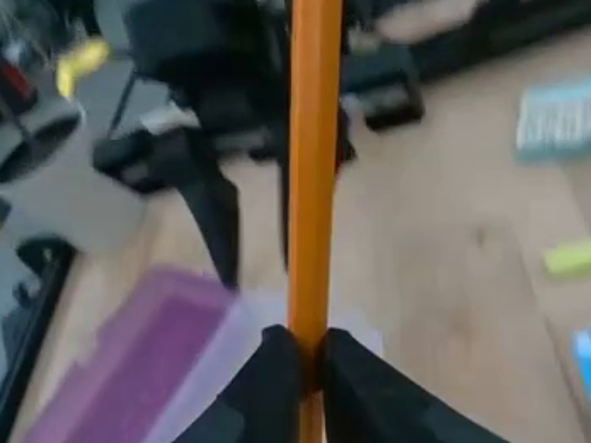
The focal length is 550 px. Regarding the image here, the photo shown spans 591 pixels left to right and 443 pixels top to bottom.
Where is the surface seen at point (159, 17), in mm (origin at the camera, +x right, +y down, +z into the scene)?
(-61, -91, 249)

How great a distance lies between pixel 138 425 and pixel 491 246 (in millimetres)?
319

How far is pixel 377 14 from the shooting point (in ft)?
2.486

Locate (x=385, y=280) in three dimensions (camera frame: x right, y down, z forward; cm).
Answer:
(7.3, 4.8, 45.3)

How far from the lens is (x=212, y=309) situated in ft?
1.621

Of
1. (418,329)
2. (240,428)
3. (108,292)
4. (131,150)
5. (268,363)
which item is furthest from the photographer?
(108,292)

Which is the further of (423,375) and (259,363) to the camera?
(423,375)

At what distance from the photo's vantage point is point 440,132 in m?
0.547

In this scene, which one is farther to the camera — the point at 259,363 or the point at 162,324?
the point at 162,324

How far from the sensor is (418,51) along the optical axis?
62.1cm

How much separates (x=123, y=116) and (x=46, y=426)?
2678 mm

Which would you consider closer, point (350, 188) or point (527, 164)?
point (527, 164)

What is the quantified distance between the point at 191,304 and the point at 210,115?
26.0cm

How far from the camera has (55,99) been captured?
3603mm

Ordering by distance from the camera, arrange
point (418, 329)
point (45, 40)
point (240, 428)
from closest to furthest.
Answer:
point (240, 428)
point (418, 329)
point (45, 40)

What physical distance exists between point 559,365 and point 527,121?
0.229m

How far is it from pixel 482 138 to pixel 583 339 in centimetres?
23.5

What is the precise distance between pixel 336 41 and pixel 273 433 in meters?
0.063

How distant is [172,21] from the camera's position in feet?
0.811

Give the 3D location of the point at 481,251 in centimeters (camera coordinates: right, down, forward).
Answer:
(14.3, 2.4, 43.4)

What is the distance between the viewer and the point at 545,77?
53.8 centimetres

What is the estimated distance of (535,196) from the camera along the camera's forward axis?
44.9cm

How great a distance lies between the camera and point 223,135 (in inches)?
11.81
